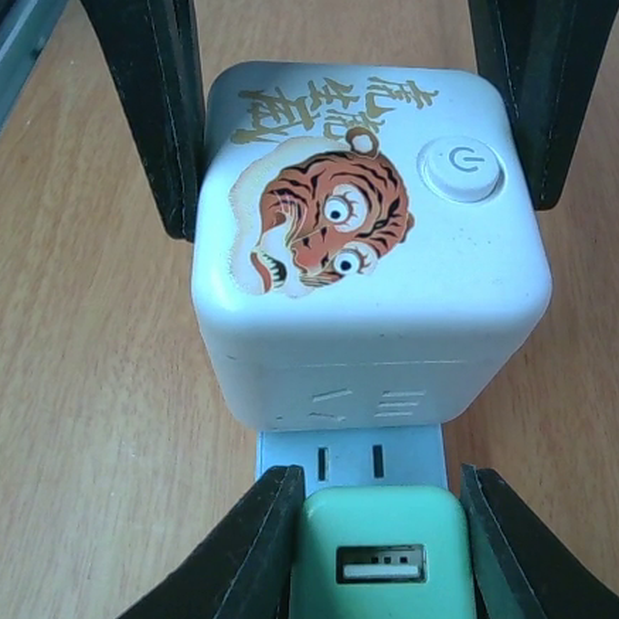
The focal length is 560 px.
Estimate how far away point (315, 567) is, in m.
0.061
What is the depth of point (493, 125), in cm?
10.1
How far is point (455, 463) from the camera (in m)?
0.161
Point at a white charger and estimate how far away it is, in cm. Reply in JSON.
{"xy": [373, 276], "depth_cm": 8.2}
